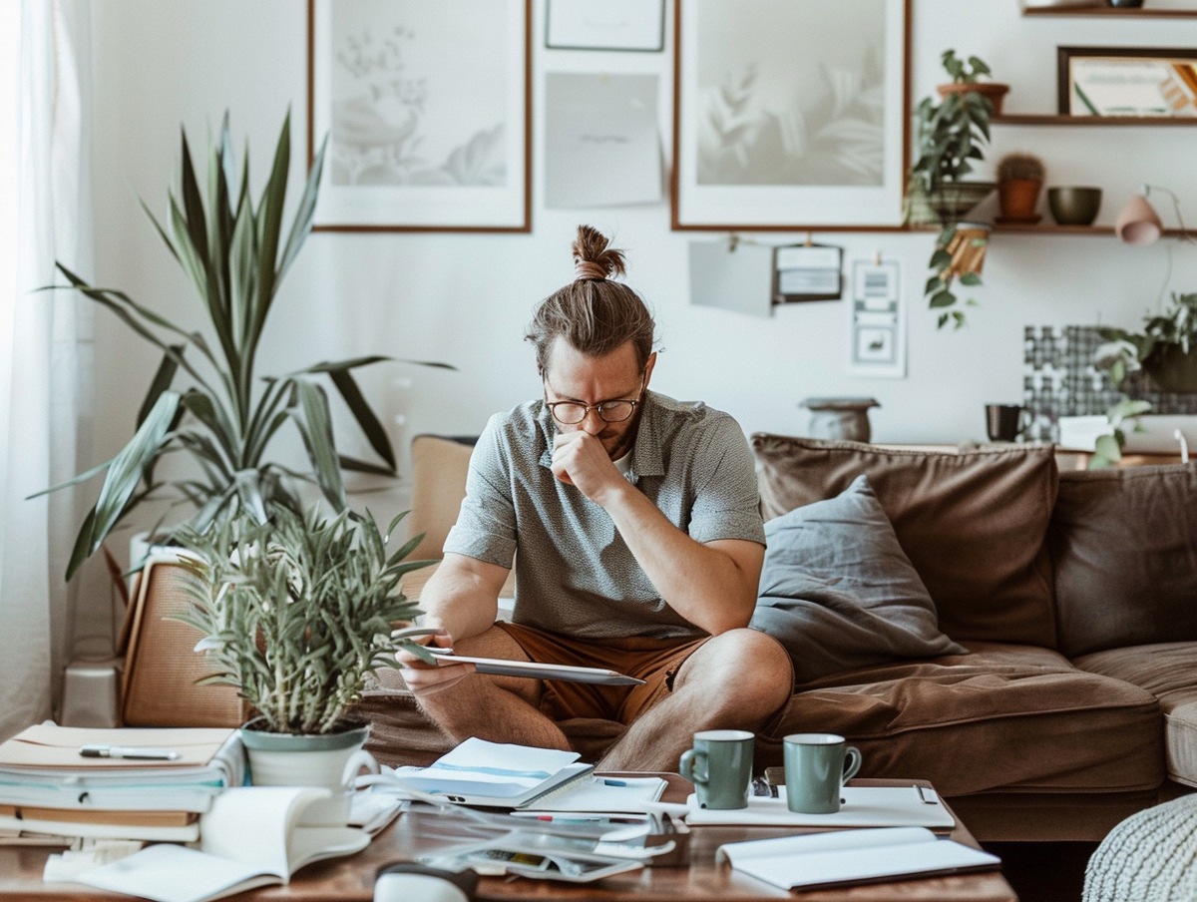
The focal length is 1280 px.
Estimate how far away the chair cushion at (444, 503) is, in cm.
314.8
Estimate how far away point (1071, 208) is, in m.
3.56
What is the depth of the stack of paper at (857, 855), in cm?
126.9
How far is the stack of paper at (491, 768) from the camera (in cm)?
150.2
